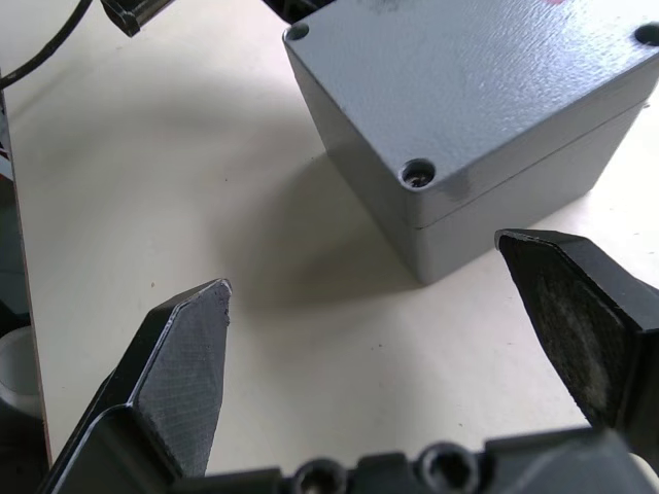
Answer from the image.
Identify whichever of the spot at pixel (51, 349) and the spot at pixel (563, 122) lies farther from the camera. spot at pixel (51, 349)
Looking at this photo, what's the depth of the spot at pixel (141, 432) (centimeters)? 6.1
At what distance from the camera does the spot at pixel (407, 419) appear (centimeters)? 12.9
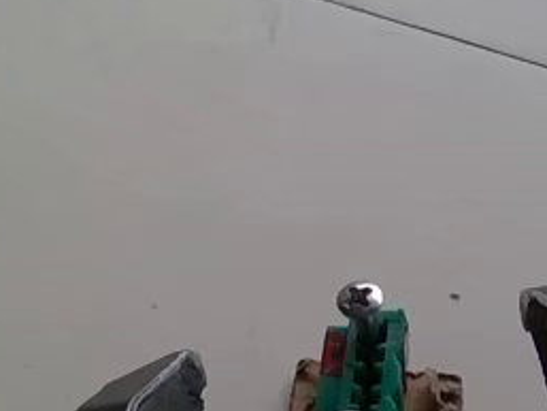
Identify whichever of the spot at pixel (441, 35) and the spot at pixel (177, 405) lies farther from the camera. spot at pixel (441, 35)
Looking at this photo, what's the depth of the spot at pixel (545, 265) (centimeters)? 13.7
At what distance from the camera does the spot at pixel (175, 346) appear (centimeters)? 13.0
